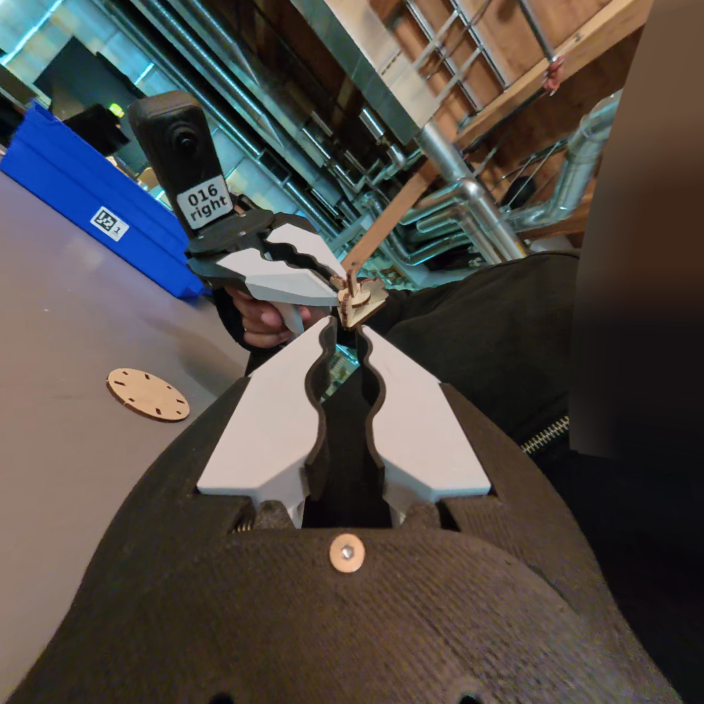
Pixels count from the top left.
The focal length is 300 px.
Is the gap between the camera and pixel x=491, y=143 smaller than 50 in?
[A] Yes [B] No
[B] No
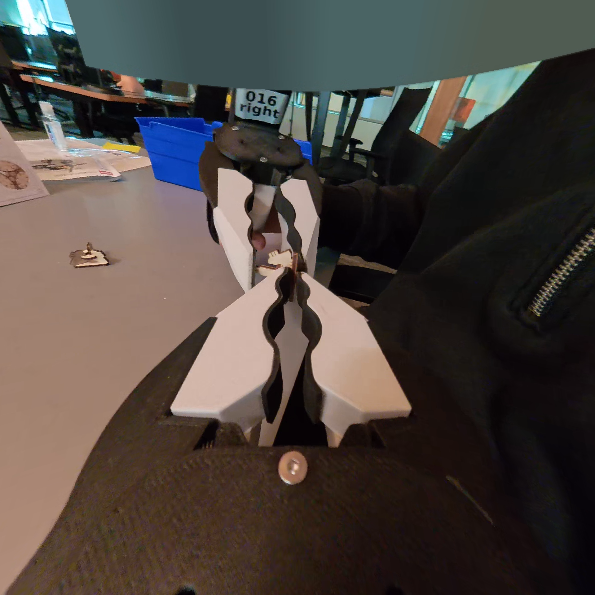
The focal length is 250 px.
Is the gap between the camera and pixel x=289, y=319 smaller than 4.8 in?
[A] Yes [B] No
[B] No
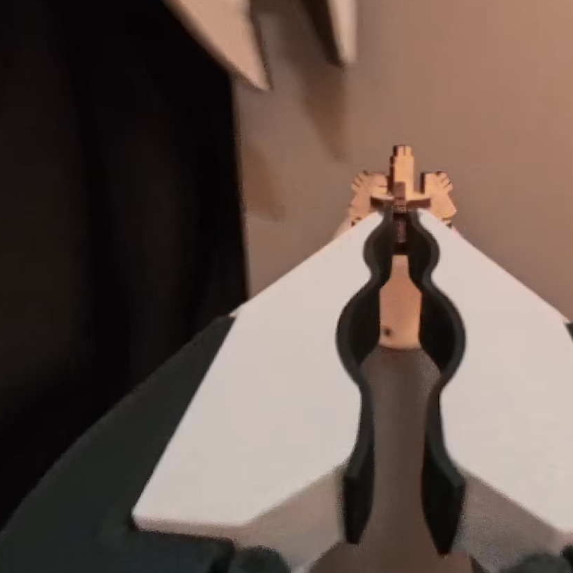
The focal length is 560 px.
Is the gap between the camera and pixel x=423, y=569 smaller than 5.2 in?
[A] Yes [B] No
[B] No
